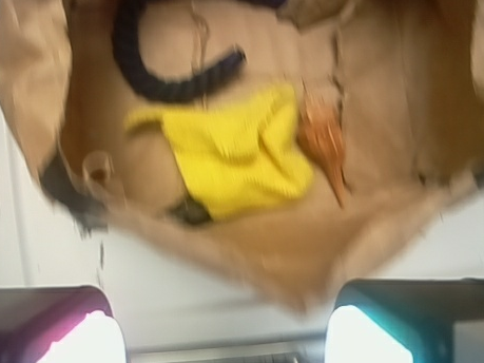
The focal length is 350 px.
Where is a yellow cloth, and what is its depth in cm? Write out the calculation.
Location: (240, 161)
Opposite edges: (211, 110), (232, 215)
Size in the image = √((232 - 211)² + (215 - 110)²) = 107 px
True size ≈ 7.0 cm
Distance from the camera = focal length × true size / size in the image = 350 × 7.0 / 107 = 22.9 cm
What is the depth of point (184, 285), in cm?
26.4
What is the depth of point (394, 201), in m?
0.237
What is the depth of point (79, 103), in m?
0.257
